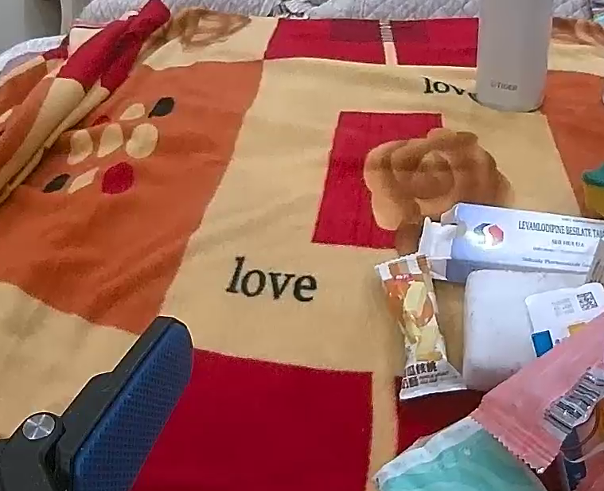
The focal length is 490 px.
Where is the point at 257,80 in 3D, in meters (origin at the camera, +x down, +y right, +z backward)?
(-0.158, -0.047, -0.460)

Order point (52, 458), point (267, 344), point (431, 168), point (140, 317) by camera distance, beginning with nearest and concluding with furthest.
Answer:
1. point (52, 458)
2. point (267, 344)
3. point (140, 317)
4. point (431, 168)

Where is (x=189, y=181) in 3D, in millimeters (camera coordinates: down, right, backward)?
(-46, -86, -363)

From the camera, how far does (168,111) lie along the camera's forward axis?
1.382 ft

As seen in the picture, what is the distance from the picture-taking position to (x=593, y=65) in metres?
0.42

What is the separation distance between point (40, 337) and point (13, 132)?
201 mm

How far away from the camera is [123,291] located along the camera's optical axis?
11.66 inches

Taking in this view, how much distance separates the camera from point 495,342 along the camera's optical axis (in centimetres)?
20.4

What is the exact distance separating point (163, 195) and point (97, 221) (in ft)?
0.18

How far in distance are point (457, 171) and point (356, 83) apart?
15.6 centimetres

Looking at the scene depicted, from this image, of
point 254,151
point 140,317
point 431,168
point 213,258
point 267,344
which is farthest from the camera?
point 254,151

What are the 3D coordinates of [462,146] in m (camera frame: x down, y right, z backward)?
(-0.074, 0.121, -0.352)

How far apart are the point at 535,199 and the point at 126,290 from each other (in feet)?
0.90

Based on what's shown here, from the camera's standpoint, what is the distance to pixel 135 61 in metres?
0.54

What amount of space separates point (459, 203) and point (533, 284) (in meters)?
0.08

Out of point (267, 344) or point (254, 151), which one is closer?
point (267, 344)

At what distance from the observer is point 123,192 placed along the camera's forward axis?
1.162ft

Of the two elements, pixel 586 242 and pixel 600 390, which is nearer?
pixel 600 390

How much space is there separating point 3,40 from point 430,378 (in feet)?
5.49

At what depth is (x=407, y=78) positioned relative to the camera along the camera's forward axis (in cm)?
42.0

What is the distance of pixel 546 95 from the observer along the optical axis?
390 mm

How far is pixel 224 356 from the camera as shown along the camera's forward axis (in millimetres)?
258

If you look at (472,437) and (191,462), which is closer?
(472,437)
